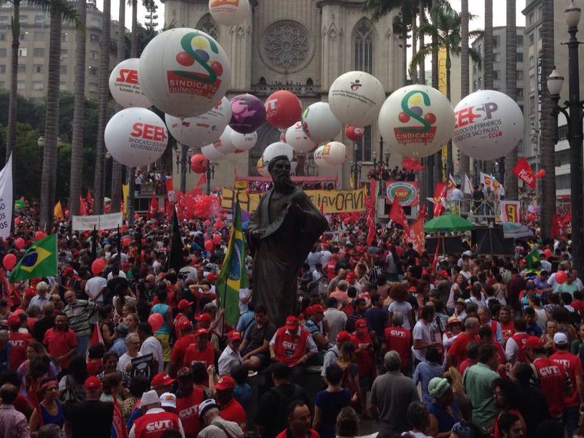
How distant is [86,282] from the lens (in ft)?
40.8

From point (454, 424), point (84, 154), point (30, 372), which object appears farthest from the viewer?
point (84, 154)

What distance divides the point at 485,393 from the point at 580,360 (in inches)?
60.6

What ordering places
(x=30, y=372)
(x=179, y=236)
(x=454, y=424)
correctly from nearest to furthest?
1. (x=454, y=424)
2. (x=30, y=372)
3. (x=179, y=236)

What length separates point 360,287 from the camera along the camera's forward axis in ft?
40.8

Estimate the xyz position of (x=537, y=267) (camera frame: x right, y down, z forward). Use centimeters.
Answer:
(556, 109, 1570)

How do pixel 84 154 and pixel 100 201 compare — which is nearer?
pixel 100 201

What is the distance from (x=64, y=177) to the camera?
56426 mm

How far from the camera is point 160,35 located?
1250cm

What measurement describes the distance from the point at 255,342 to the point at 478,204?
18.4 m

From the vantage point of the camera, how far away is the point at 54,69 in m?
26.2

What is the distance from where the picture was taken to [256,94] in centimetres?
6561

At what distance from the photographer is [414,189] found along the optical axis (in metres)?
22.9

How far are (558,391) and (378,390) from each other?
1.85 m

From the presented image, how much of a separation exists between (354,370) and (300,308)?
8.97 ft

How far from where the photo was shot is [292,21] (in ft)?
217

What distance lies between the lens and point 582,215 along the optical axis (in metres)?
13.4

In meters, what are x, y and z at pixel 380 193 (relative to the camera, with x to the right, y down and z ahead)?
(4.23, -1.20, 33.39)

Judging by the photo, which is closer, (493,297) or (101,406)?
(101,406)

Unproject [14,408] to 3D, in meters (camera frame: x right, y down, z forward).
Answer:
(-2.39, 1.64, 6.17)

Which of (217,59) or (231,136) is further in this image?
(231,136)

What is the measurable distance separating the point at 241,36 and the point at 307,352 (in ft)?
189

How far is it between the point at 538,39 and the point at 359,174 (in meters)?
25.6
